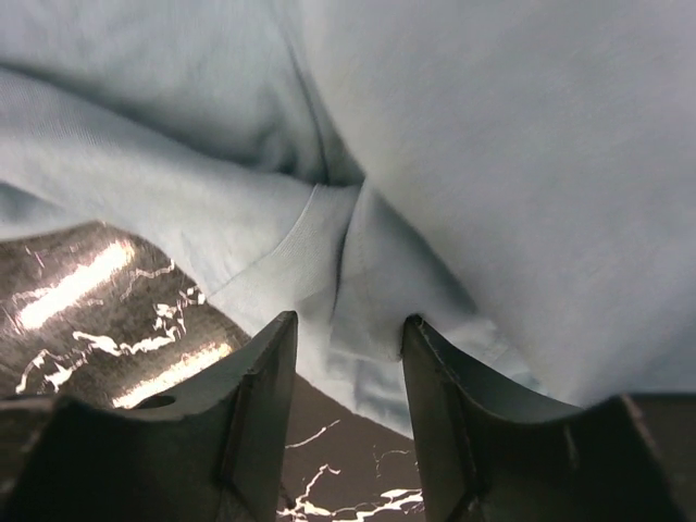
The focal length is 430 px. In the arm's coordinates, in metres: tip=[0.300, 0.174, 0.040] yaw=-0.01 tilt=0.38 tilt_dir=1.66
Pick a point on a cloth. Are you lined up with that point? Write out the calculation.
Cloth: pixel (551, 151)
Going straight down, the gripper lands at: (347, 318)
Error right in the picture ~ 0.055 m
Error up in the picture ~ 0.061 m
Picture right, in the arm's axes = (cos(yaw), sin(yaw)) = (cos(-0.01), sin(-0.01)) = (1.000, -0.010)
Picture up, in the arm's axes = (-sin(yaw), cos(yaw)) = (0.010, 1.000)
Move = error right * picture right + error up * picture up = 0.055 * (1.000, -0.010) + 0.061 * (0.010, 1.000) = (0.056, 0.060) m
Goal = tip + move = (0.300, 0.174) + (0.056, 0.060) = (0.356, 0.234) m
Length of the move = sqrt(0.056**2 + 0.060**2) = 0.082 m
Lined up (within 0.02 m)? 0.082 >= 0.02, so no
